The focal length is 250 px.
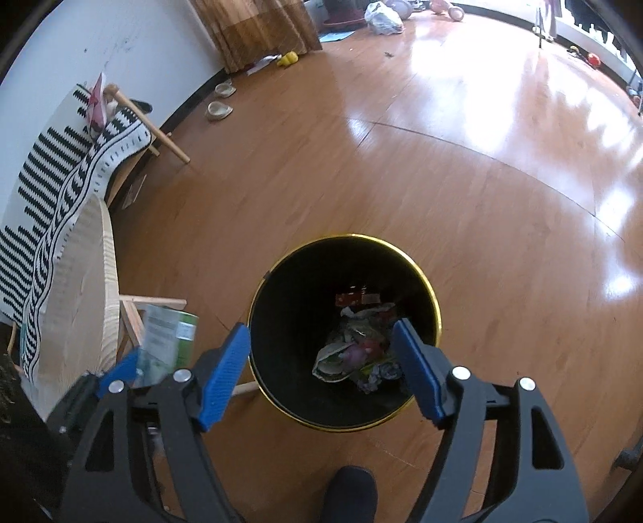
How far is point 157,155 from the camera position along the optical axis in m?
1.319

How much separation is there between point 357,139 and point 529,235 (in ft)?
1.946

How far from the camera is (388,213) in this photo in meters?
0.599

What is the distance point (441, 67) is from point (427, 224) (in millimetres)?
905

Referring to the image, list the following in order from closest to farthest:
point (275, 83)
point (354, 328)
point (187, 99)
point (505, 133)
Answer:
point (354, 328)
point (505, 133)
point (275, 83)
point (187, 99)

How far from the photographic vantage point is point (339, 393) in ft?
1.250

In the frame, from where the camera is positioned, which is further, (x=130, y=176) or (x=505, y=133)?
(x=130, y=176)

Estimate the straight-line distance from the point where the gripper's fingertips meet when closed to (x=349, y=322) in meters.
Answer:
0.345

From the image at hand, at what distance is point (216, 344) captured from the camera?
24.61 inches

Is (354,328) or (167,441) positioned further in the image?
(354,328)

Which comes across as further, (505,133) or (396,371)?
(505,133)

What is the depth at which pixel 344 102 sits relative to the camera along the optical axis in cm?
83.3

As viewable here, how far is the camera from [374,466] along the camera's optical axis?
39.2 centimetres

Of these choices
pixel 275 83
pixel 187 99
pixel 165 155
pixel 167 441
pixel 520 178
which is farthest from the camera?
pixel 187 99

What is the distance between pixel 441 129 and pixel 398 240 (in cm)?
43.8

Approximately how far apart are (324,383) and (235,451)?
0.385 metres

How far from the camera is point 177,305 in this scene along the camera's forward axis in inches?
26.91

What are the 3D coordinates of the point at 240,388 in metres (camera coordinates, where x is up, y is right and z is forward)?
(-0.287, -0.189, 0.496)

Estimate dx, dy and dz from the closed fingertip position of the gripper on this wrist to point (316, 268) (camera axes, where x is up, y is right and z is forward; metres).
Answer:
(0.029, -0.011, 0.255)

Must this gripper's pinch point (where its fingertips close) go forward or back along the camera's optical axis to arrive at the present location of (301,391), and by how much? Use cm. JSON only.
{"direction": "forward", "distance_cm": 20.7}

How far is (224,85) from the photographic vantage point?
1.307 m

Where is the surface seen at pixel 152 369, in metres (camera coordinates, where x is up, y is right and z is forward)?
(-0.070, -0.114, 0.125)

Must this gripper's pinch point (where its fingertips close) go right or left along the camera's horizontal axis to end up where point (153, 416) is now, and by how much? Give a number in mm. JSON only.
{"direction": "left", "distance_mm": 57}

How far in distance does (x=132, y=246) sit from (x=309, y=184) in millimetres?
1004

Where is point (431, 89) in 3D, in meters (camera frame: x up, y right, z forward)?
(0.697, 0.432, 0.732)

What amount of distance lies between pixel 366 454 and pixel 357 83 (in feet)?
4.253

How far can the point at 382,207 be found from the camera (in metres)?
0.610
